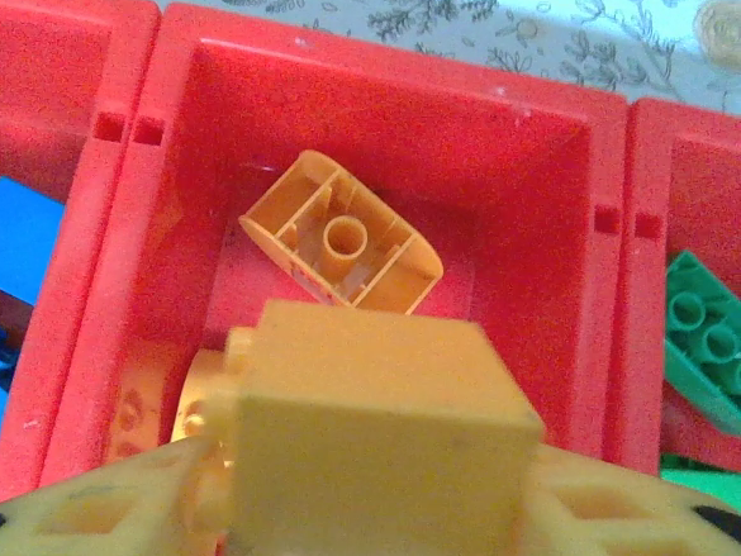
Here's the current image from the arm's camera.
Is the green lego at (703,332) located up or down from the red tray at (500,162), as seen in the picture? down
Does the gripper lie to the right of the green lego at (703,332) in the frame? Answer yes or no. No.
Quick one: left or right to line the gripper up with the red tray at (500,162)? right
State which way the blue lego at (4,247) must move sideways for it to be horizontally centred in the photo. right
